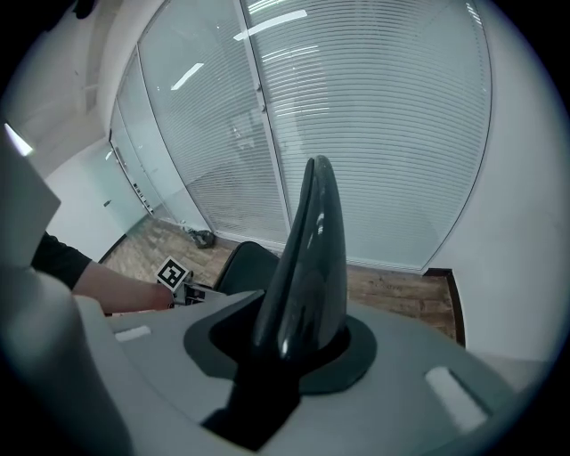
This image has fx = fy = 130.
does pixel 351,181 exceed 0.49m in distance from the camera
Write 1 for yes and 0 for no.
1
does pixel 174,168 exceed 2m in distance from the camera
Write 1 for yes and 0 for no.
0
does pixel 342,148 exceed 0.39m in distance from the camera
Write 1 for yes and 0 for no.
1
